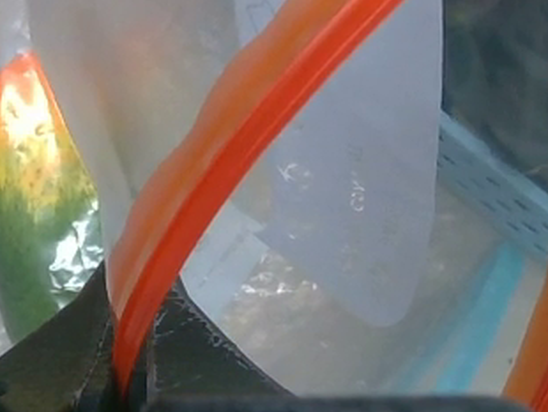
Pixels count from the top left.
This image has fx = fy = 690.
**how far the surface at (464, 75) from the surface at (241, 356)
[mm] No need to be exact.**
~239 mm.

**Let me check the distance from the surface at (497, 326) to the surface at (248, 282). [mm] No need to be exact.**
~119 mm.

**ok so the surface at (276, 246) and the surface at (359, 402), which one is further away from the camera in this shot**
The surface at (276, 246).

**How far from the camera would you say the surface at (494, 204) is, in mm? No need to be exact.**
~317 mm.

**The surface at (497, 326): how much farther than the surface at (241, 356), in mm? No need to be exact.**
~259 mm.

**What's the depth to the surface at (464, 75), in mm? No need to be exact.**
~297 mm.

